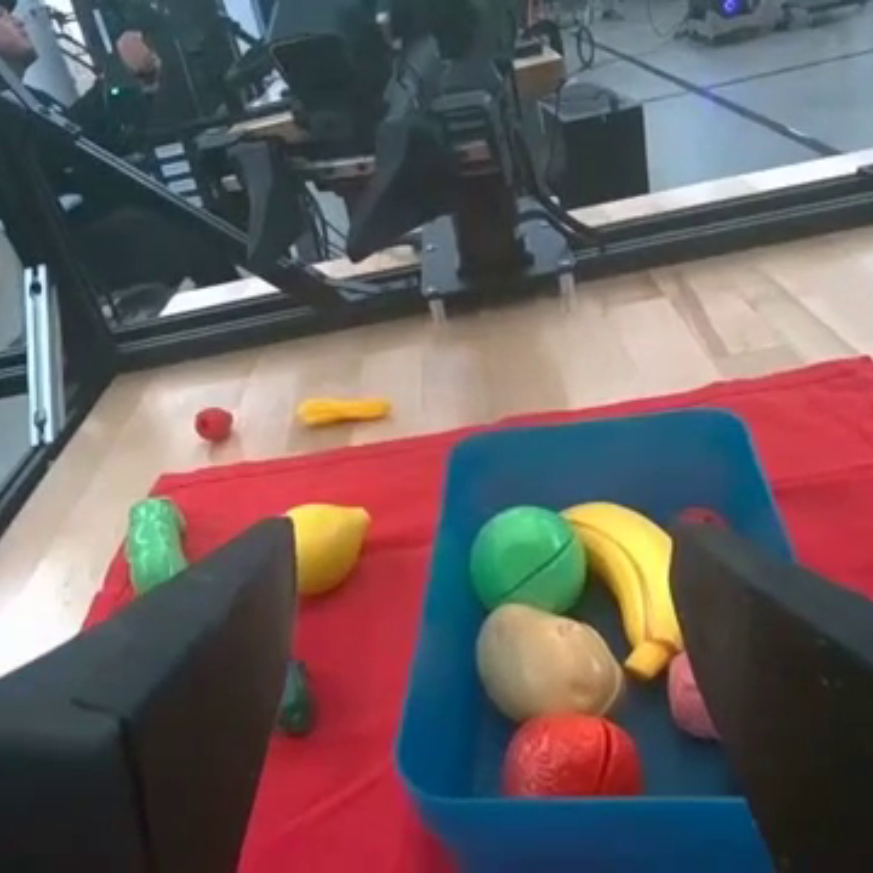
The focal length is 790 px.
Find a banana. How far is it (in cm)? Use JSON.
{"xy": [629, 546], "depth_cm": 32.4}
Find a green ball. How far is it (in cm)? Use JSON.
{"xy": [527, 554], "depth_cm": 31.7}
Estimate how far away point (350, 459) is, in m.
0.49
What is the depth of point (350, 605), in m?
0.38
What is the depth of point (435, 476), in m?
0.45
